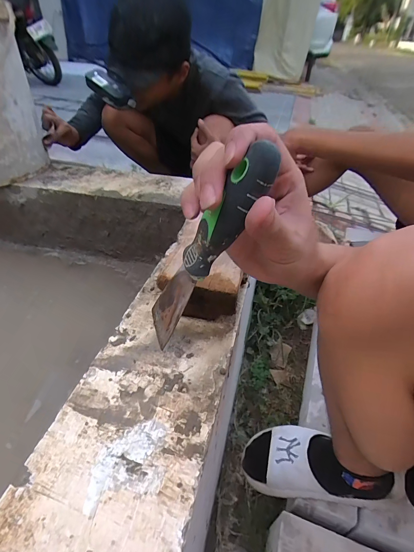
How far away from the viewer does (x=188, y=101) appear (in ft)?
2.812

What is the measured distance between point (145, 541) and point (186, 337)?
0.190 metres

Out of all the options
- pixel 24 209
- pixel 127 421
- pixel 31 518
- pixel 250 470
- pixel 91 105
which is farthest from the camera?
pixel 91 105

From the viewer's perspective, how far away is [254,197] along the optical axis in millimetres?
170

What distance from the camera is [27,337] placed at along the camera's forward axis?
63.1 cm

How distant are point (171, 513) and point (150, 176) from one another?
72.4 cm

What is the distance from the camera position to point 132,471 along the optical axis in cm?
25.3

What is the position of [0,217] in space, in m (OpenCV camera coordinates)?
(-0.584, -0.165, 0.830)

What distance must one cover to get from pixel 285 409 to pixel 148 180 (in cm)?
73.6

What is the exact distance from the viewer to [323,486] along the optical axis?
478 mm

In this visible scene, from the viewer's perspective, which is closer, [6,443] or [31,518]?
[31,518]

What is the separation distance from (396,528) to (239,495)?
315 millimetres

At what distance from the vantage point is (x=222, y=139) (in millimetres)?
816

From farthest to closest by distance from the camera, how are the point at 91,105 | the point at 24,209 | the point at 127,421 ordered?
the point at 91,105 > the point at 24,209 > the point at 127,421

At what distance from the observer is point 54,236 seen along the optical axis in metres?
0.827

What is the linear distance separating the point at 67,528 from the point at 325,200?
189.1 cm

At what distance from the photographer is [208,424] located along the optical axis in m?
0.284

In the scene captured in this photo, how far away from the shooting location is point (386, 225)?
5.495 feet

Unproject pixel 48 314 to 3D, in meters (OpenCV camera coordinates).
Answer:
(-0.371, 0.090, 0.685)

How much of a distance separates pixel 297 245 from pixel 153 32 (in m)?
0.659

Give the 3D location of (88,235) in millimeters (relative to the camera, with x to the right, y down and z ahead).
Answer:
(-319, -110, 792)

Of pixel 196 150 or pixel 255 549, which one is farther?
pixel 196 150

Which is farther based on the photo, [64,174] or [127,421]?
[64,174]
